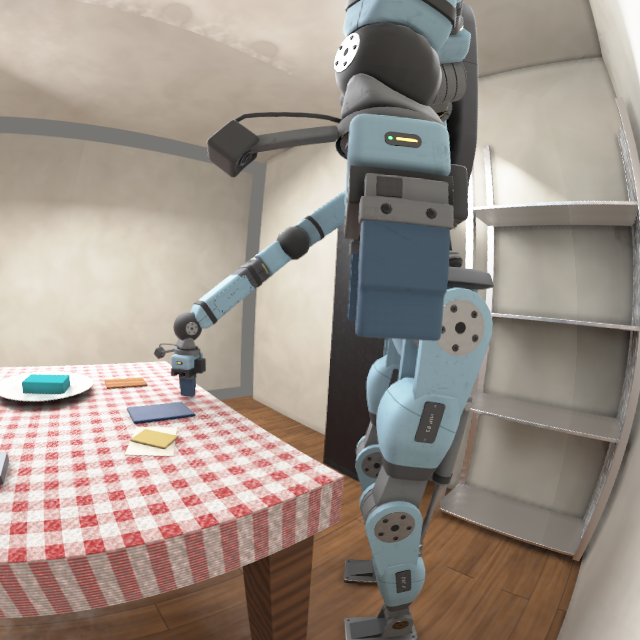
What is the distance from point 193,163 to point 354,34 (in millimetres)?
3435

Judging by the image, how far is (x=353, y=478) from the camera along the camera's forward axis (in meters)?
1.780

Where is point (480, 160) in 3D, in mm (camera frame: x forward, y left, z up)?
(1503, -880, 875)

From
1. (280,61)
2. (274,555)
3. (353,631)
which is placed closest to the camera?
(274,555)

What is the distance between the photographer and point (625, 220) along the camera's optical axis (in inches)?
35.97

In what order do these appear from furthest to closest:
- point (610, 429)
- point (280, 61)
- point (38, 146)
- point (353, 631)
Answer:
point (38, 146) > point (280, 61) > point (610, 429) > point (353, 631)

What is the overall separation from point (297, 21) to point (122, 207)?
7.466 feet

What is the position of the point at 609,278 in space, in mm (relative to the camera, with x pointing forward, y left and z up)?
(1051, -1291, 185)

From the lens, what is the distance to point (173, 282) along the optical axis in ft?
9.855

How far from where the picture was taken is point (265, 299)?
9.955 ft

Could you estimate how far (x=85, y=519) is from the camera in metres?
0.282

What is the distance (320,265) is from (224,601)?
7.194ft

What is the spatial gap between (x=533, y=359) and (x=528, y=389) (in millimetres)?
150

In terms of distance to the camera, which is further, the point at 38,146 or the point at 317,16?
the point at 38,146

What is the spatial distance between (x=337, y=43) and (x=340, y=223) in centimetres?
124.6

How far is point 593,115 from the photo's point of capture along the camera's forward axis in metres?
0.985

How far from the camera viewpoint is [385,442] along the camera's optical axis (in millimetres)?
609

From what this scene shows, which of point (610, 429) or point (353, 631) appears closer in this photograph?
point (353, 631)

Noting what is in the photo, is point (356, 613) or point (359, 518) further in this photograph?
point (359, 518)

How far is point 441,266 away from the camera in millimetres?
134

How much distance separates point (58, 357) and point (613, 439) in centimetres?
373.3

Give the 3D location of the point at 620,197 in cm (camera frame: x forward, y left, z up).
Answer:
(96.8, -136.6, 55.7)

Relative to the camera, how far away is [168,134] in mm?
2363
